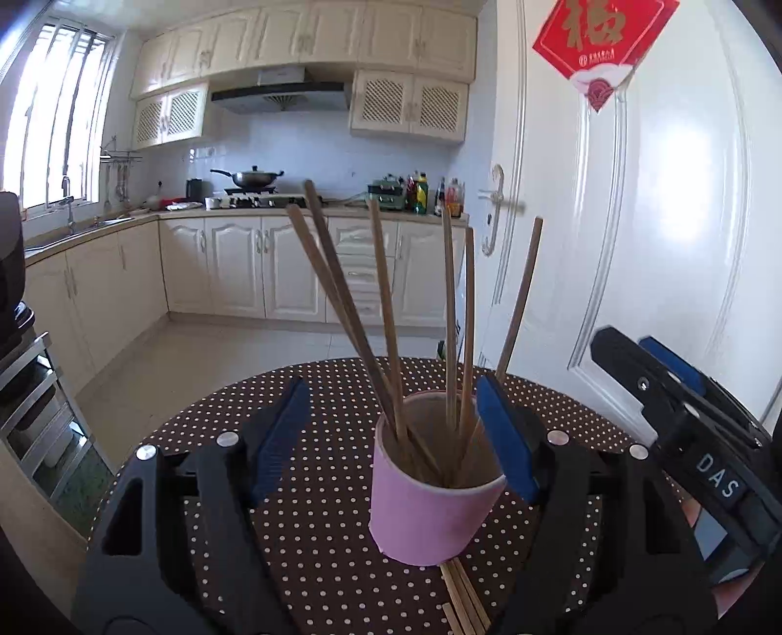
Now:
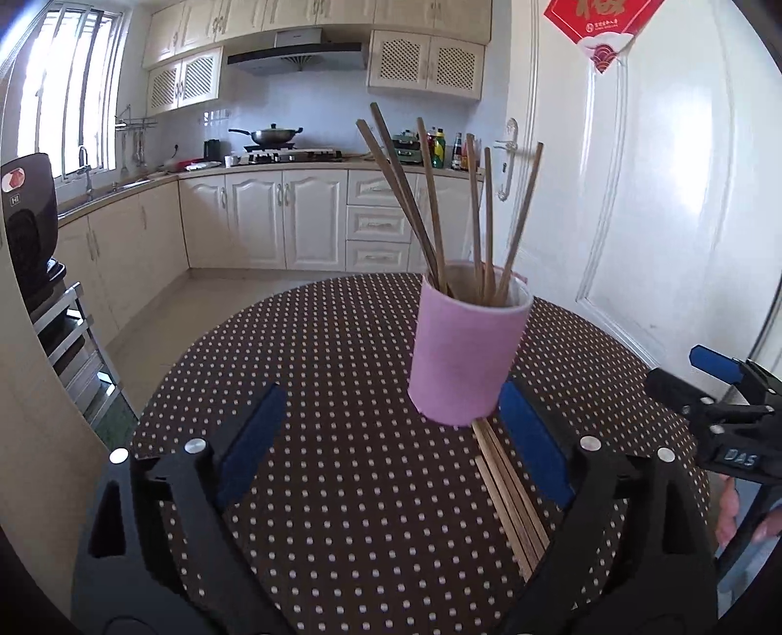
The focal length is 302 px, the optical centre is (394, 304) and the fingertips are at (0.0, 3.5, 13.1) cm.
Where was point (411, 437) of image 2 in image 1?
[370, 581]
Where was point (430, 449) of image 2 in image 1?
[392, 594]
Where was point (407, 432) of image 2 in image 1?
[367, 575]
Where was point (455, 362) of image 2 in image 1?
[417, 525]
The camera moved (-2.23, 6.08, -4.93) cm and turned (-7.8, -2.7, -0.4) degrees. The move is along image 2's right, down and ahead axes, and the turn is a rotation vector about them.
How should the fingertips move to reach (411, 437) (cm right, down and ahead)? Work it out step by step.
Same point in image 1: (370, 581)
Lens distortion: too large to triangulate
Depth ≈ 20.4 cm
Right of the camera ≈ 1.2 cm
Down from the camera ≈ 9.7 cm
Offset = (right, down, depth) - fingertips = (1.2, 9.7, 20.4) - (0.0, 3.5, 13.1) = (1.2, 6.2, 7.3) cm
Would the fingertips close on that exact spot? no
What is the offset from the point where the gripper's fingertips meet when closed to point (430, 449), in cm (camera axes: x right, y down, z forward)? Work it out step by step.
Same point in image 1: (392, 594)
Lens distortion: too large to triangulate
Depth ≈ 19.6 cm
Right of the camera ≈ 2.6 cm
Down from the camera ≈ 10.3 cm
Offset = (right, down, depth) - fingertips = (2.6, 10.3, 19.6) - (0.0, 3.5, 13.1) = (2.6, 6.8, 6.5) cm
Would the fingertips close on that exact spot? no
